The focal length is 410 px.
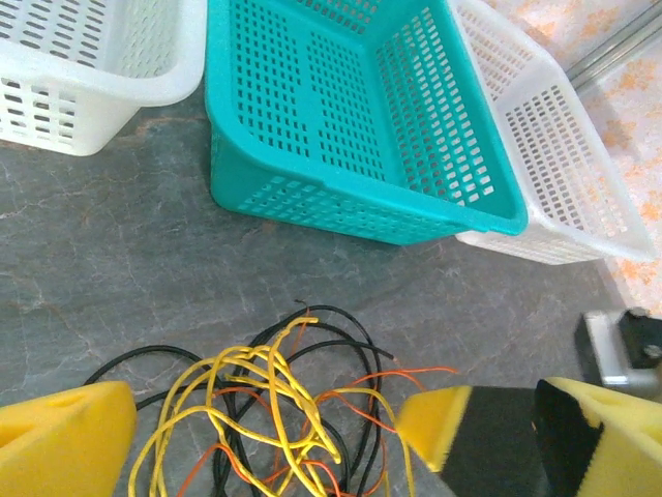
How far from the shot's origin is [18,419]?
0.07m

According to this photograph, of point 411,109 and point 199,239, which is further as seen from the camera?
point 411,109

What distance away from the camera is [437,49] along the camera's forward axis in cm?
42.9

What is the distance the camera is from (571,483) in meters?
0.08

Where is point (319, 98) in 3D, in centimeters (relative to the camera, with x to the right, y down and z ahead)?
(-0.7, -15.3, 41.4)

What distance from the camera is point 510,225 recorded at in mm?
303

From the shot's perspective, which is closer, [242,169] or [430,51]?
[242,169]

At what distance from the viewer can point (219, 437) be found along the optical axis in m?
0.23

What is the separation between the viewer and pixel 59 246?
0.23m

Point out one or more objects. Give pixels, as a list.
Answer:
- cables [279,414]

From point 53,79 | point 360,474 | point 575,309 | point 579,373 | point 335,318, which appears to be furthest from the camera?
point 575,309

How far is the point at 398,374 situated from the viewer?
32.2 cm

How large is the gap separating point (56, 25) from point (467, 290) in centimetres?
41.1

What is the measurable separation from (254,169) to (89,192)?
0.356ft

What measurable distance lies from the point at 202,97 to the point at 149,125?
5.8 centimetres

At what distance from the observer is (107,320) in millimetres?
226

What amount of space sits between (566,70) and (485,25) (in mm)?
281

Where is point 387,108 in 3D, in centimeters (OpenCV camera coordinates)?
(6.9, -15.9, 45.7)
